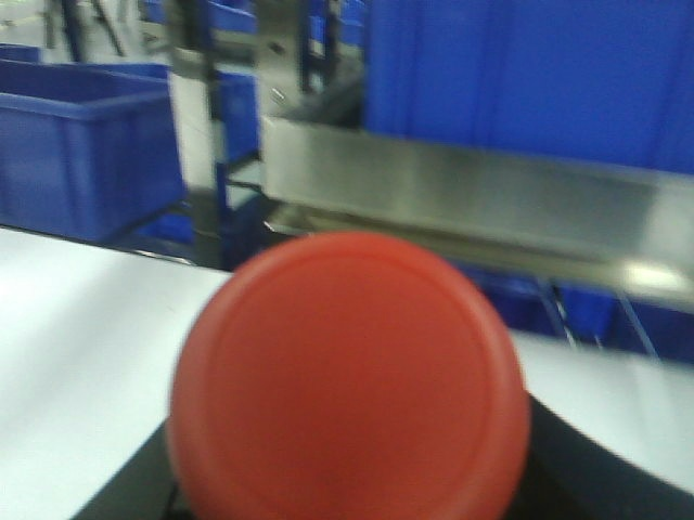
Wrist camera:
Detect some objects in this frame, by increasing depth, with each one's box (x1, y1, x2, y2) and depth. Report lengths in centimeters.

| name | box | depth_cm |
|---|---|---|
| blue plastic bin | [365, 0, 694, 338] | 40.2 |
| metal frame | [257, 0, 694, 310] | 43.2 |
| metal frame | [164, 0, 227, 269] | 57.1 |
| blue plastic bin | [0, 62, 183, 240] | 64.1 |

